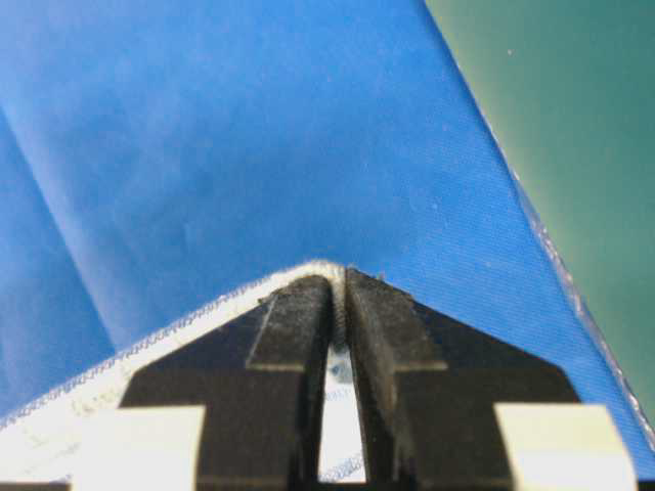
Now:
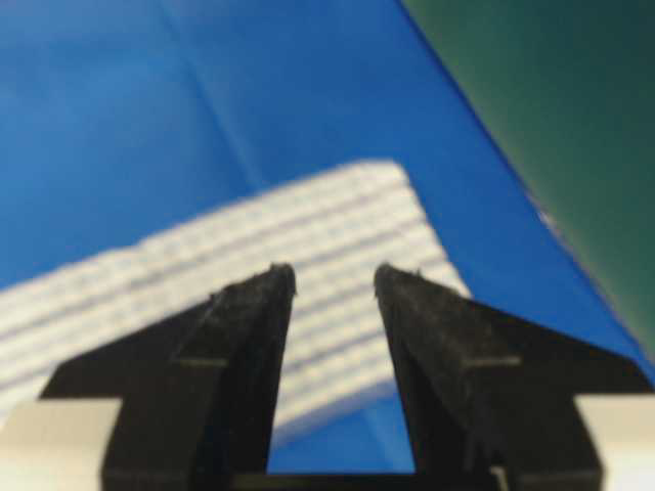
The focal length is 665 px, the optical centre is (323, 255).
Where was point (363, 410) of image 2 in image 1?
out of view
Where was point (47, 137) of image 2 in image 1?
out of view
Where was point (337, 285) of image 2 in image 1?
hidden
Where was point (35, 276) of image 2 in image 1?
out of view
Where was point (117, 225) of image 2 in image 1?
out of view
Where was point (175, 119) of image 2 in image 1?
out of view
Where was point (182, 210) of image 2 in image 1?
out of view
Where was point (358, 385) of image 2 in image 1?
out of view
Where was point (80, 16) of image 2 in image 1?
out of view
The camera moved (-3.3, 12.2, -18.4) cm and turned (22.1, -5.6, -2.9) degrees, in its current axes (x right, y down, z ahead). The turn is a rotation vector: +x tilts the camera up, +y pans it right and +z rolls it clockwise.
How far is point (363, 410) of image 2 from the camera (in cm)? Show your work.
Same point in image 1: out of view, so can't triangulate
Depth by eye ≈ 33.9 cm
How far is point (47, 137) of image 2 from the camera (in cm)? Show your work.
Same point in image 1: out of view, so can't triangulate
Depth by eye ≈ 41.8 cm
